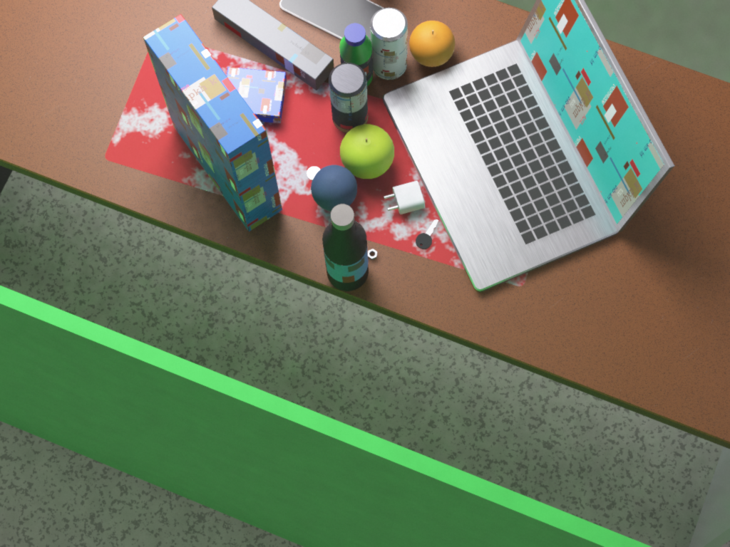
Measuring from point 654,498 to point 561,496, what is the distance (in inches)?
7.01

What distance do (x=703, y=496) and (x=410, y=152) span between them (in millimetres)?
1099

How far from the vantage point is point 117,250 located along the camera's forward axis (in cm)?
308.5

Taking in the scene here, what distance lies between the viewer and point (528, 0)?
2.79m

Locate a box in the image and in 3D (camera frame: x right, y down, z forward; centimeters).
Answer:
(274, 40), at (-13.3, -34.6, 223.0)

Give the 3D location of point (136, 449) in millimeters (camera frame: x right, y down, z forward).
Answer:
(-385, 296, 2537)

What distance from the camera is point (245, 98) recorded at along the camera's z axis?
221.6cm

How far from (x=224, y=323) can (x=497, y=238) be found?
3.306 feet

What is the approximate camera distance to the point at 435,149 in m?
2.20

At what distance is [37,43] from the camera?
2280mm

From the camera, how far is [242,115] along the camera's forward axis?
192.1 cm

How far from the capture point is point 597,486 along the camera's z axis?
2914 mm

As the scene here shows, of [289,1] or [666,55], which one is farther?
[666,55]

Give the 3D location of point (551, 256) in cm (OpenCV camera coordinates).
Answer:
(26.5, -2.5, 214.5)

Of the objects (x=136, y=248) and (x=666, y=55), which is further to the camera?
(x=136, y=248)

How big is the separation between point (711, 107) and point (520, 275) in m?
0.39

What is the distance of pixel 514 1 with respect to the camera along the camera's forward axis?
9.241 ft

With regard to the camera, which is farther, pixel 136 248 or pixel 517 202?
pixel 136 248
